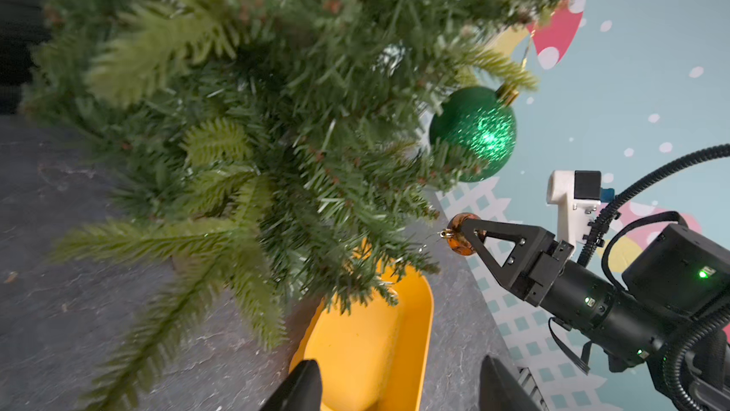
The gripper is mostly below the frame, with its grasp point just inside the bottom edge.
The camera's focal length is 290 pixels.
The planar move that aligns the end effector with the glittery green ball is 4.8 cm right and 6.9 cm up.
Ignoring sideways offset, the glittery green ball is ahead of the fingertips along the tool axis by 11.8 cm.
The along-axis distance from the fingertips to the tree works out to 13.4 cm.
